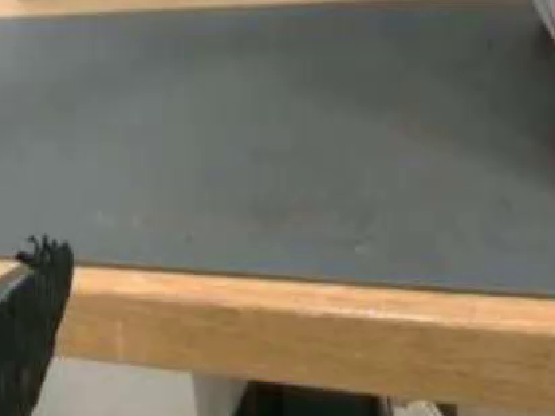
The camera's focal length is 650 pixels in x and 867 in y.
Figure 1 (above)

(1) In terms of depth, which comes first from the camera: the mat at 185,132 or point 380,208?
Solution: point 380,208
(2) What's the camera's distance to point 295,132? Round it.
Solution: 14 inches
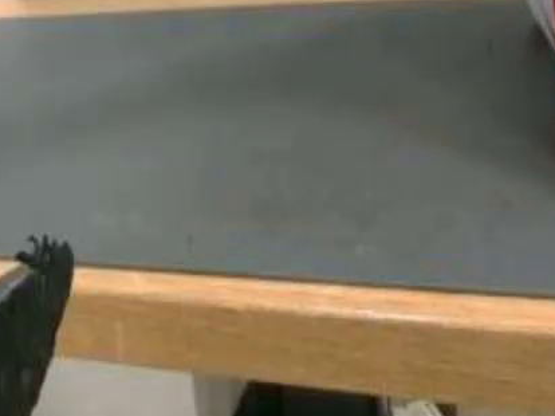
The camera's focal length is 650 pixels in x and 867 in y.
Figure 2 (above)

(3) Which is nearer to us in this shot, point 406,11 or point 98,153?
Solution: point 98,153
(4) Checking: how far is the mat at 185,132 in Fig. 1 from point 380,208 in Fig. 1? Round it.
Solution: 6 inches
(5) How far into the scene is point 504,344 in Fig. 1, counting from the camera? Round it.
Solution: 8 inches
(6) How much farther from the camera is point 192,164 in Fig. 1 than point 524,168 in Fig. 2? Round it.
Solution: 2 inches
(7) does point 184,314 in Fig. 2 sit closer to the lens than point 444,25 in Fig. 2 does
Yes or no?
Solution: yes
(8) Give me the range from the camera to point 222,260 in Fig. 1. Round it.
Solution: 10 inches
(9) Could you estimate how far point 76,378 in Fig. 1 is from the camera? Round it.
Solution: 48 inches
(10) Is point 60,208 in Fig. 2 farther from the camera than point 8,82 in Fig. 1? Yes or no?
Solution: no
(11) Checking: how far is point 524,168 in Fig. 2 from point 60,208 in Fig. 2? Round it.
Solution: 8 inches
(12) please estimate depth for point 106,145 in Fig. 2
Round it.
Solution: 14 inches
